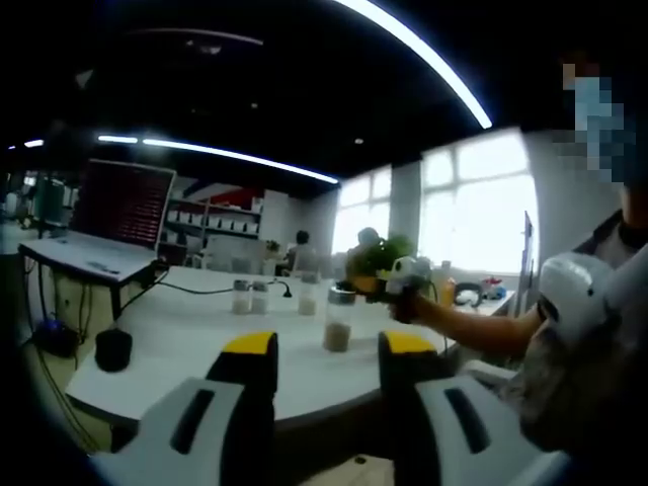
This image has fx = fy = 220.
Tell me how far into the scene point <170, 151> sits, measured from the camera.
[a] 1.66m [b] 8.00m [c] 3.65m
[c]
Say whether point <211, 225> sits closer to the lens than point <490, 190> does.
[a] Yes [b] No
[b]
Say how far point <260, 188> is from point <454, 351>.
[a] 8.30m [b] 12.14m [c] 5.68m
[c]
